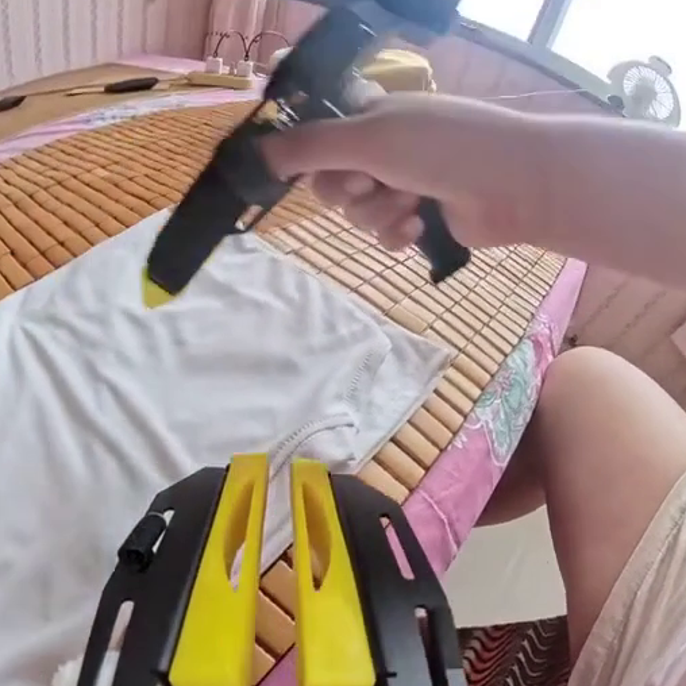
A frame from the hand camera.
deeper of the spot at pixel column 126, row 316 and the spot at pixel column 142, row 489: The spot at pixel column 126, row 316.
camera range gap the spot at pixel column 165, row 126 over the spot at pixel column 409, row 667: 65.3 centimetres.
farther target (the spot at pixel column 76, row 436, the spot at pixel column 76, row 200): The spot at pixel column 76, row 200.
